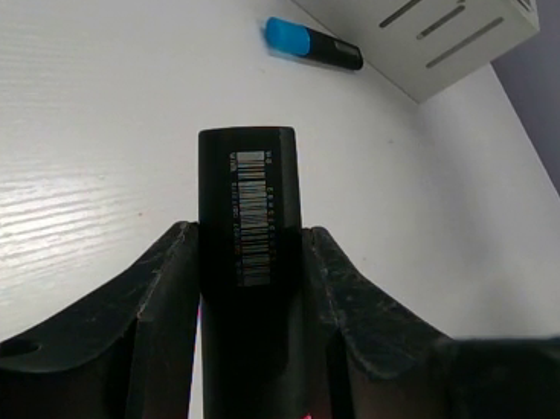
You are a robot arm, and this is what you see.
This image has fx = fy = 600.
Can you tell how far point (334, 60) is from the camera? 0.484 m.
How far into the scene is point (83, 313), counting from the camera? 0.087 m.
depth check: point (402, 265) vs point (14, 0), which is farther Point (402, 265).
Between point (225, 133) and point (469, 125), which is at greater depth? Point (469, 125).
Give me the depth of point (380, 142). 0.498 m.
